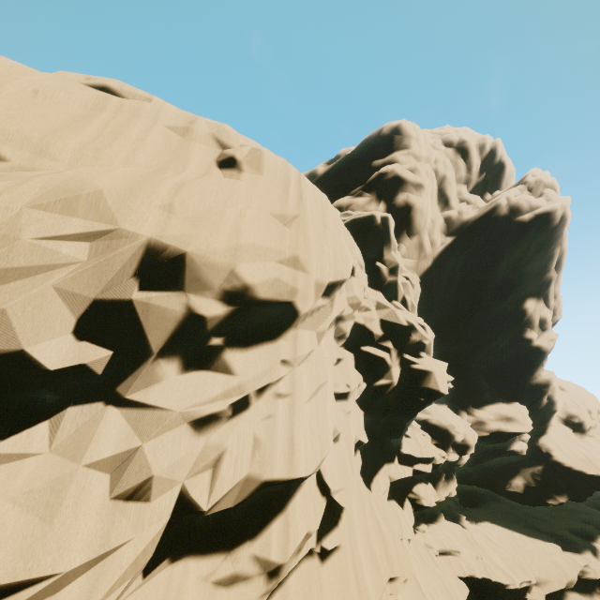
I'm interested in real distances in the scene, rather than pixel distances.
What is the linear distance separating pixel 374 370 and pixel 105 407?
11190mm

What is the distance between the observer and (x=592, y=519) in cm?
2958

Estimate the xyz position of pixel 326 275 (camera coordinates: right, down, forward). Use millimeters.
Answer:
(690, -641, 7742)

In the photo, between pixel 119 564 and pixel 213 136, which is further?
pixel 213 136

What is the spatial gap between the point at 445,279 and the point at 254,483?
83.9ft

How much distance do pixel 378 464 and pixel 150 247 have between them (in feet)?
49.6

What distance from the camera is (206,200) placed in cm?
684

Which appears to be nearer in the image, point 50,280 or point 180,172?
point 50,280

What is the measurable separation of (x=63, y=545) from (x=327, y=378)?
21.4 feet

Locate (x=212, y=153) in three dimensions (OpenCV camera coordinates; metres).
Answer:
(-2.66, -4.46, 9.11)

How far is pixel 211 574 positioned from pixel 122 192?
7343 mm

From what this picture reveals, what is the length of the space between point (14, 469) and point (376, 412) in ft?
43.5

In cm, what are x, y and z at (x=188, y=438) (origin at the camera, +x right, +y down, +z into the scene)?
(-199, 248, 537)

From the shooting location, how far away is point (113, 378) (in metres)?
5.16

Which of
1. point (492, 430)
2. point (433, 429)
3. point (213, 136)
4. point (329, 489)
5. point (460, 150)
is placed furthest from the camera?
point (460, 150)

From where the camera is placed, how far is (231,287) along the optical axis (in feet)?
19.5

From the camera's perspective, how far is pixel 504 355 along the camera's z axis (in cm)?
2992

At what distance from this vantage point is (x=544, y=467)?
1158 inches

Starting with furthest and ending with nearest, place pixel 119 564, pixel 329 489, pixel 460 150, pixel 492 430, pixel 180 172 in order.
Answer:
1. pixel 460 150
2. pixel 492 430
3. pixel 329 489
4. pixel 180 172
5. pixel 119 564

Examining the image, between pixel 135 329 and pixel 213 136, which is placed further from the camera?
pixel 213 136

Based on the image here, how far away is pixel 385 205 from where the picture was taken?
73.2 feet

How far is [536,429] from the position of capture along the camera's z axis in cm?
3281

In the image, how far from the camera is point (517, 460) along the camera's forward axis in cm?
3216
